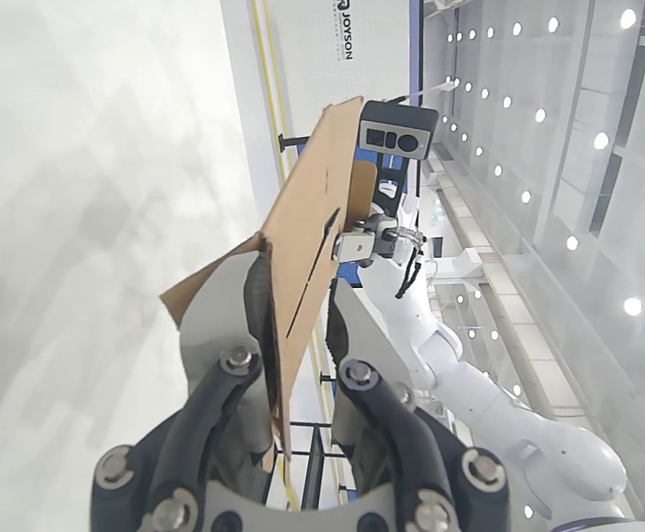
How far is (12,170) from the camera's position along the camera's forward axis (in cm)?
18.0

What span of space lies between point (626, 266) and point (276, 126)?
4.310 meters

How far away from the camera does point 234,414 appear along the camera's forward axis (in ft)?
0.253

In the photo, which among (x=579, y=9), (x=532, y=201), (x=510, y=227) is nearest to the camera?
(x=579, y=9)

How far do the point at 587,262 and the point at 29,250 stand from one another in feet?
18.999

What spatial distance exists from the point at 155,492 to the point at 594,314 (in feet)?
19.050

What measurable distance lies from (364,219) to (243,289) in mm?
214

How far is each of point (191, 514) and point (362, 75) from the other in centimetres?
306.2

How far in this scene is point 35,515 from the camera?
17.6 centimetres

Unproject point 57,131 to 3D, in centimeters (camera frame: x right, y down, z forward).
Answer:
(-17.1, -8.7, 21.1)

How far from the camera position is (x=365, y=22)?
8.334ft

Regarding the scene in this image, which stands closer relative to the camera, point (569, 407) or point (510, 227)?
point (569, 407)

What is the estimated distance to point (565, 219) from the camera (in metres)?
4.981

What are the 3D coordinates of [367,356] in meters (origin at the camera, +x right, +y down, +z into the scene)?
(0.012, 0.025, 0.094)

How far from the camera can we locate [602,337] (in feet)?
14.563

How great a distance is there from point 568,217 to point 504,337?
2062 millimetres

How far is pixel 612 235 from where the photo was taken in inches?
167.84

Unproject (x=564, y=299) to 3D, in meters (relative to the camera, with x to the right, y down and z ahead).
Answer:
(3.457, 0.469, 4.973)

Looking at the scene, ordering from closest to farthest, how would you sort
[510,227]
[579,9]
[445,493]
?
1. [445,493]
2. [579,9]
3. [510,227]

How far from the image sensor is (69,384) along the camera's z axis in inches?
8.32

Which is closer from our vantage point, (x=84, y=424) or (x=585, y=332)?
(x=84, y=424)

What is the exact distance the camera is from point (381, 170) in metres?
0.372

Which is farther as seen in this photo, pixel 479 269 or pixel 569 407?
pixel 479 269
